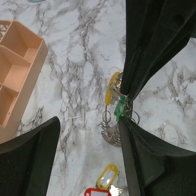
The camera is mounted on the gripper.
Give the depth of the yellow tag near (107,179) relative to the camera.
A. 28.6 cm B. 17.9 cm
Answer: A
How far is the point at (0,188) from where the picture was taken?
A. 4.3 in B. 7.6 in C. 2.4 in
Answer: C
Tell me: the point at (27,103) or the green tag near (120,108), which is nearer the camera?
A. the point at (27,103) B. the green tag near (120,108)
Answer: B
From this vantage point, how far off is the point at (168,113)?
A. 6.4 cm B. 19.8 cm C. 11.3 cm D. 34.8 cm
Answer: D
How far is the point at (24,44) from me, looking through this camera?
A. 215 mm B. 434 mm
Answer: B
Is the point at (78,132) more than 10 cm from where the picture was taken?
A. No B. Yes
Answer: B
